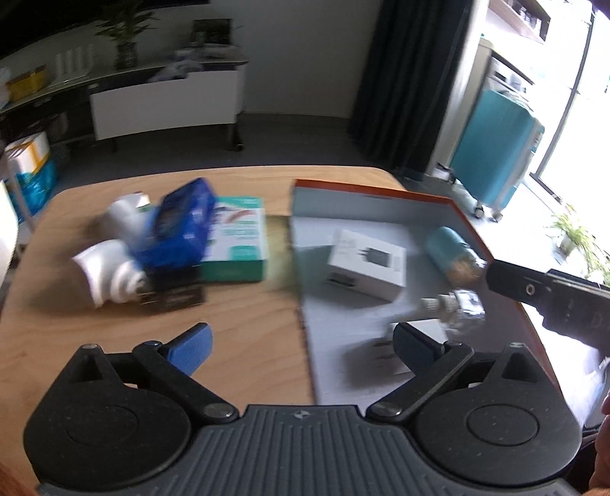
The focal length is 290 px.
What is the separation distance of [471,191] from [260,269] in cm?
133.8

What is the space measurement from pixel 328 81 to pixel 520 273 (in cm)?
162.0

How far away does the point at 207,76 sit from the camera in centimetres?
83.3

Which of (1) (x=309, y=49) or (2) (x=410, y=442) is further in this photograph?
(1) (x=309, y=49)

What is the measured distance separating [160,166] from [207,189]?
102.3 centimetres

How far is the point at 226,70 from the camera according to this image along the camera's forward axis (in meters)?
0.842

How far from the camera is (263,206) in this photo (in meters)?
0.350

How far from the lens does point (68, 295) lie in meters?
0.211

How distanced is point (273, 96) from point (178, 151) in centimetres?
62.0

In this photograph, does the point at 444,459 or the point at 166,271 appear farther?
the point at 166,271

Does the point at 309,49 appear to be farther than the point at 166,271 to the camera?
Yes

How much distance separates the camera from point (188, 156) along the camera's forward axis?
113.7 cm

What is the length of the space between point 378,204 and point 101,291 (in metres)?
0.312

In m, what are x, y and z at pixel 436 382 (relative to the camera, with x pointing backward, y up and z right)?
(-0.071, -0.034, 0.038)

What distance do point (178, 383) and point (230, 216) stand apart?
228mm

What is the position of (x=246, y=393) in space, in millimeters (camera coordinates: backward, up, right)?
(-189, -94, -43)

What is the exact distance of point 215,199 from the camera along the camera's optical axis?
26.5 cm

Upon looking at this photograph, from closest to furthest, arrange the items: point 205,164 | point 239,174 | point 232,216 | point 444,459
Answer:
point 444,459, point 232,216, point 239,174, point 205,164

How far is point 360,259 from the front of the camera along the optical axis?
266mm

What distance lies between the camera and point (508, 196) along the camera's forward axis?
1.102 m

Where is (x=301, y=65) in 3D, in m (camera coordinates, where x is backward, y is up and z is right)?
(-1.260, 1.055, -0.017)

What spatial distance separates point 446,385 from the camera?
7.2cm

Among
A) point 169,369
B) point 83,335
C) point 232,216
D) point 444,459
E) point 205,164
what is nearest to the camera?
point 444,459
